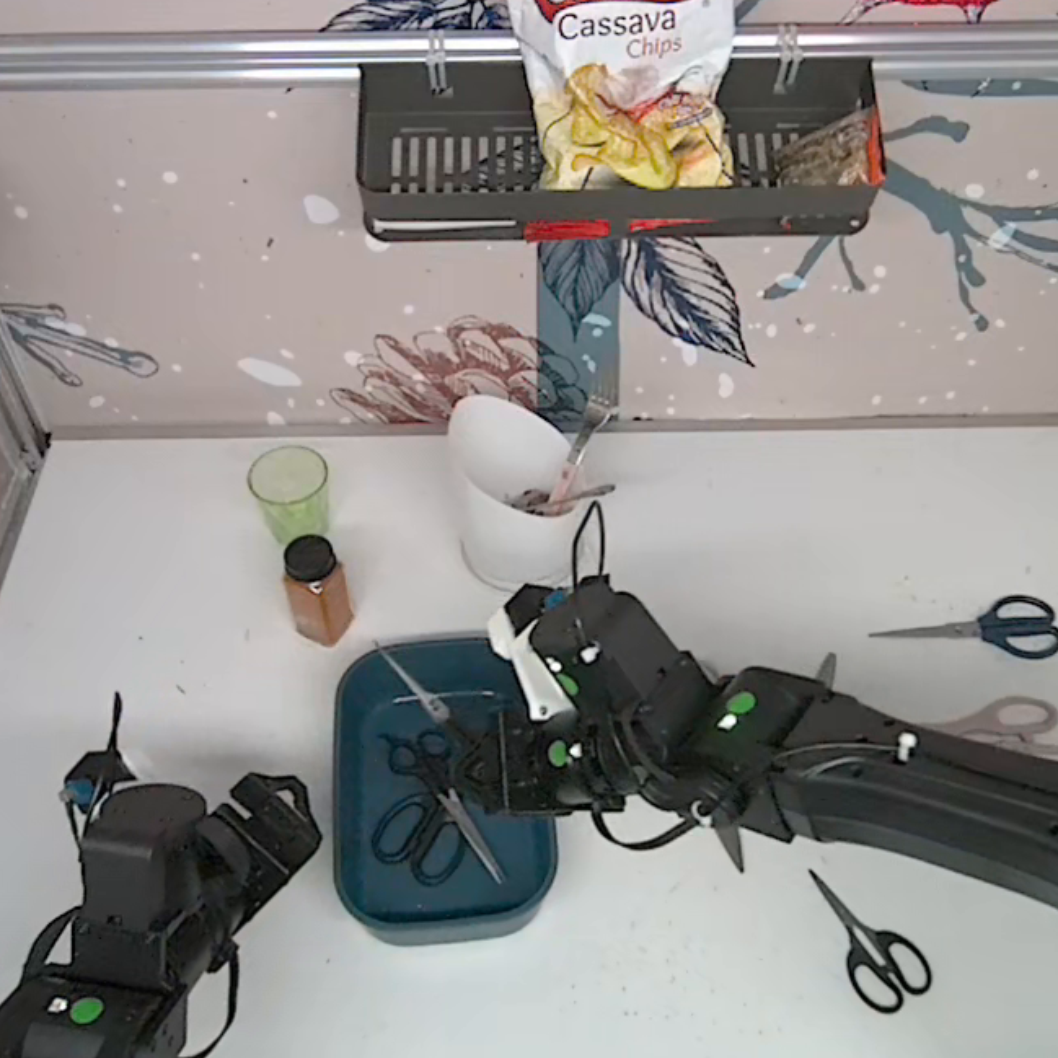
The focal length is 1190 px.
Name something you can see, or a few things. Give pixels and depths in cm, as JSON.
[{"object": "red Chuba chips bag", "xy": [626, 33], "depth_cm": 83.9}, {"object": "fork in holder", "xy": [566, 496], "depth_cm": 105.6}, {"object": "green glass cup", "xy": [294, 486], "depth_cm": 110.7}, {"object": "blue handled scissors", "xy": [1026, 625], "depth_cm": 107.0}, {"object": "black scissors", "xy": [884, 965], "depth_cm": 87.0}, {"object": "orange spice jar black lid", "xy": [321, 605], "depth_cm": 102.8}]
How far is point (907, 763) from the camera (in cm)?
55.7
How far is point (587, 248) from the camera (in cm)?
113.5
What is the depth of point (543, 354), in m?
1.224
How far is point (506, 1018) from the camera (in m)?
0.860
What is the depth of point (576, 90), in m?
0.861
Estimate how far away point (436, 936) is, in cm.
87.9
